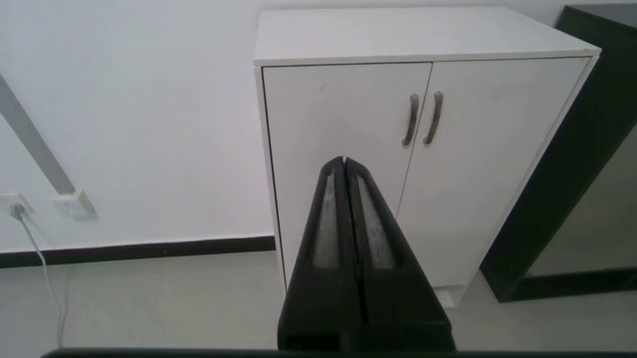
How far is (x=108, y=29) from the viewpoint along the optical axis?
62.7 centimetres

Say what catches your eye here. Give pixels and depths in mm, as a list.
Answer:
- white cabinet (338,99): 469 mm

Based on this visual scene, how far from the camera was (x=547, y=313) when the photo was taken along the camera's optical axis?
38.16 inches

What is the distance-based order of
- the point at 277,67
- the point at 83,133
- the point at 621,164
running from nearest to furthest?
the point at 277,67 → the point at 621,164 → the point at 83,133

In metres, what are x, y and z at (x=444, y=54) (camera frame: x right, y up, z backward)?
(0.174, 0.176, -0.445)

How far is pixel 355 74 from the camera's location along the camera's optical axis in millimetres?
447

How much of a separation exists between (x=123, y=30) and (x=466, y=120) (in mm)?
655

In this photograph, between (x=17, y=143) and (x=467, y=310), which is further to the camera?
(x=467, y=310)

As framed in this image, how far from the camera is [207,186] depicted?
2.961 feet

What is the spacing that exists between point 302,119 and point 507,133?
351 millimetres

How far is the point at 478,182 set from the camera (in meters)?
0.619

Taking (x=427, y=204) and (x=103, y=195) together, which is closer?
(x=427, y=204)

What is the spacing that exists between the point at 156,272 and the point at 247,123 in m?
0.603

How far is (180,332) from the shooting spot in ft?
2.983

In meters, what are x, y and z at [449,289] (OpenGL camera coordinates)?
(0.394, -0.319, -0.965)

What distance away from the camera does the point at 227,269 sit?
3.425 feet

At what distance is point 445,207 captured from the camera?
2.159 ft

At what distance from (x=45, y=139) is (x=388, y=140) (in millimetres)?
792
